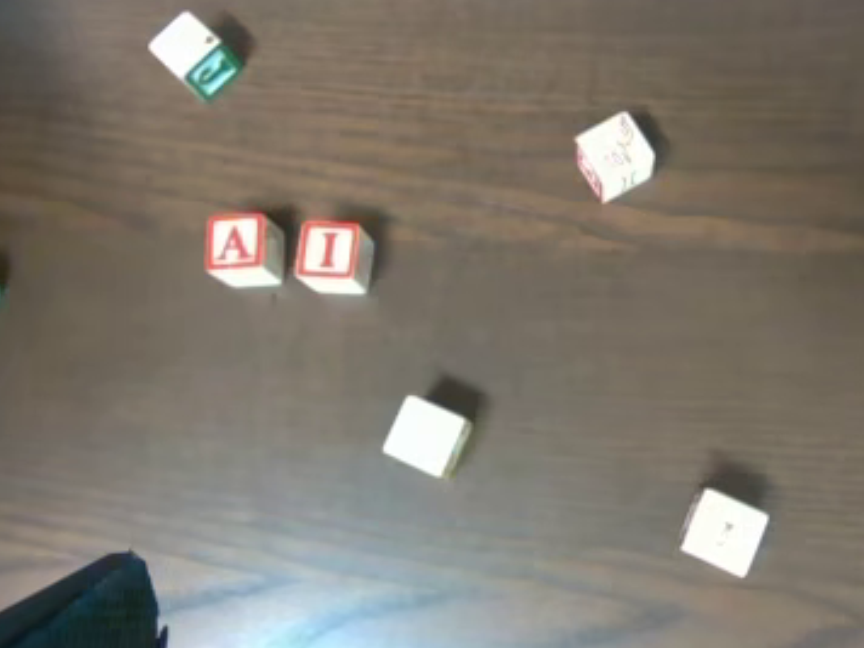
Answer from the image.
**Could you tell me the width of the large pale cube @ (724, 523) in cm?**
3.4 centimetres

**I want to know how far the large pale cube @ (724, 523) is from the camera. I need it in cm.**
35.6 centimetres

